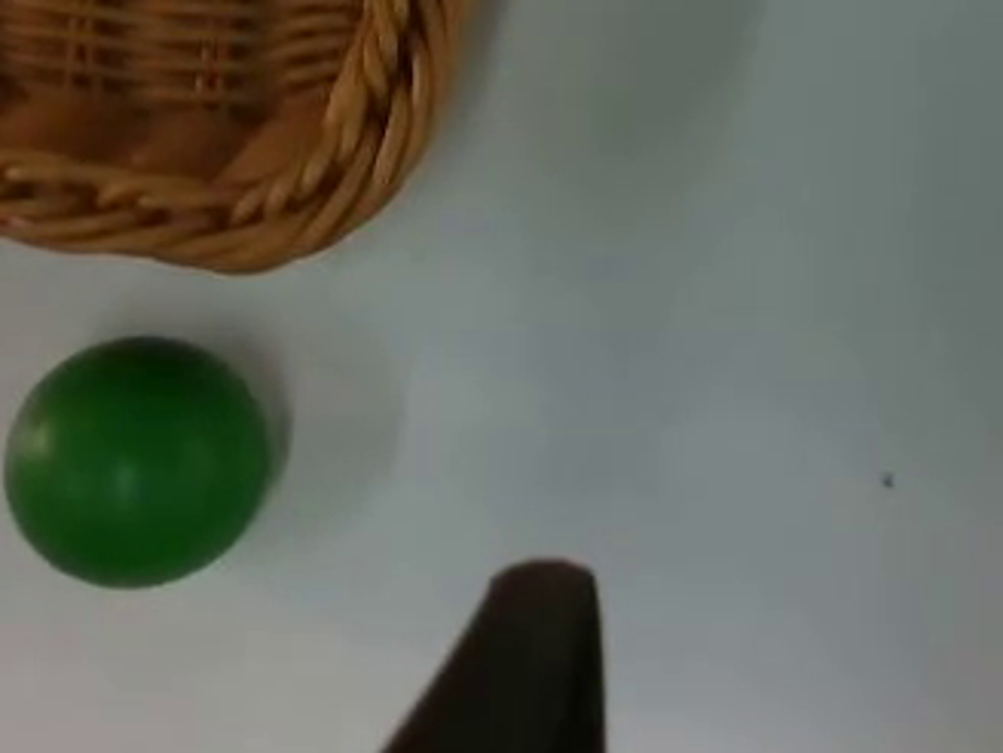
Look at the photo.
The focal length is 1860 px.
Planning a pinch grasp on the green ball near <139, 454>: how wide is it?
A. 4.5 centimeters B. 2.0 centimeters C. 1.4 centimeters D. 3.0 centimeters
A.
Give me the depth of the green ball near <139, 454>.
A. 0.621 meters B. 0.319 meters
B.
